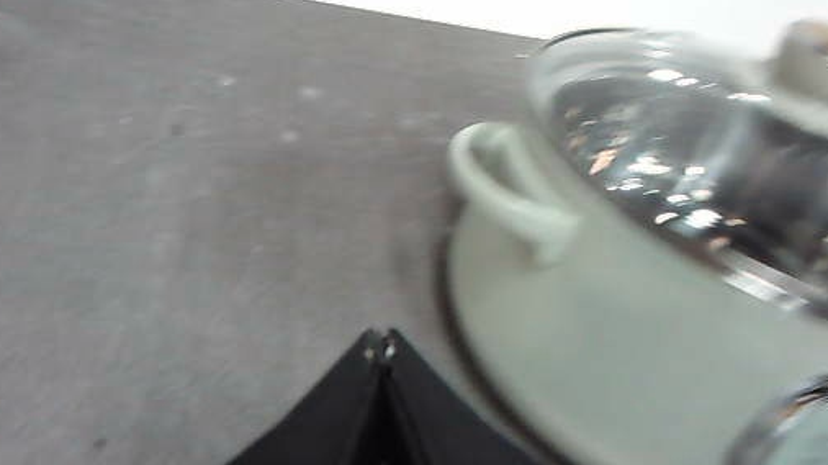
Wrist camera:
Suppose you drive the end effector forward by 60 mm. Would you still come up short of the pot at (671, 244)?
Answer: yes
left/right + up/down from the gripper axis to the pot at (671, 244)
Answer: right by 104 mm, down by 35 mm
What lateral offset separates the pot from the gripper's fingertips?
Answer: right by 104 mm
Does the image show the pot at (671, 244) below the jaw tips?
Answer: no
